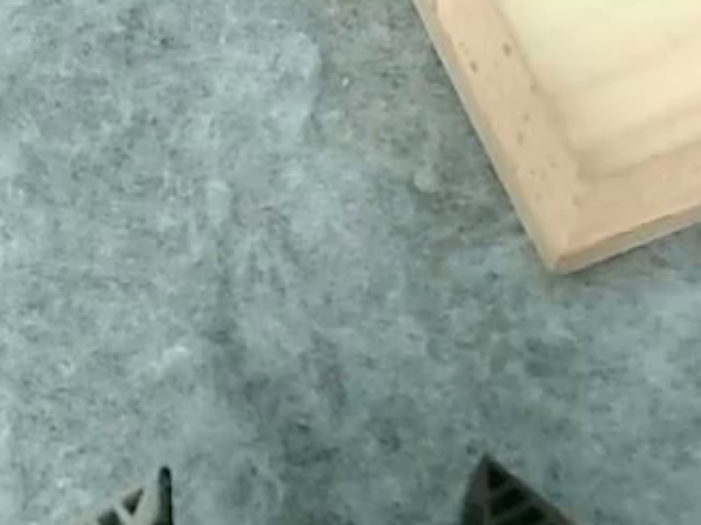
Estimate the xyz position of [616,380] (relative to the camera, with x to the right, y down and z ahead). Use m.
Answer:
(0.041, 0.018, 0.152)

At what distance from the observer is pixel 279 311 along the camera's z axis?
15.8 centimetres

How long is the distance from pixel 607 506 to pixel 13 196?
0.363 ft

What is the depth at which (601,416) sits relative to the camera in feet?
0.492

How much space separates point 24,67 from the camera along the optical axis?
0.175m

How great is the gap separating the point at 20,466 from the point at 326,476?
5.1cm

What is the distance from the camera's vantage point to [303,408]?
15.3cm

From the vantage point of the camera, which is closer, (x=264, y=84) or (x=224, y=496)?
(x=224, y=496)

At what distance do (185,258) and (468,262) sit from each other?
0.154 feet

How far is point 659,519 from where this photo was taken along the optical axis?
145 millimetres

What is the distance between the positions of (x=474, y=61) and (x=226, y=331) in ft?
0.196

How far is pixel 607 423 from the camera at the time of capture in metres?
0.150

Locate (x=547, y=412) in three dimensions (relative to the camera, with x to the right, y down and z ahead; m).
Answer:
(0.030, 0.023, 0.151)

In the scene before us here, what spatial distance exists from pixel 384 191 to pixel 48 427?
0.068 metres

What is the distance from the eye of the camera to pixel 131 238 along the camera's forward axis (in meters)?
0.164

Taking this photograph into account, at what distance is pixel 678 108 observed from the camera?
6.33 inches

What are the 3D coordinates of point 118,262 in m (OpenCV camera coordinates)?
(-0.039, 0.000, 0.163)

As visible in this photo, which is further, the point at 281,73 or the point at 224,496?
the point at 281,73

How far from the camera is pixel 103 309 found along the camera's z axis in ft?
0.527

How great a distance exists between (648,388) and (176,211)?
0.081m
